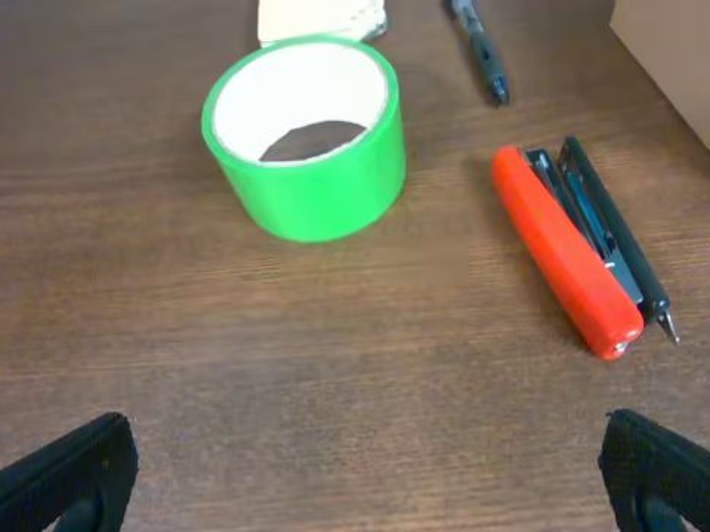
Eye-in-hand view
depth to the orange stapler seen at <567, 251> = 18.7 cm.
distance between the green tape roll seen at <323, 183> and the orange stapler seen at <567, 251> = 10.2 cm.
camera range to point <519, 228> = 20.9 cm.
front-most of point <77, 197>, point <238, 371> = Point <238, 371>.
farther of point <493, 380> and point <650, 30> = Point <650, 30>.
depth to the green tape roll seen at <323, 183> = 19.9 cm.
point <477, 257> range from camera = 21.6 cm.
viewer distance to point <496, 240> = 22.0 cm.
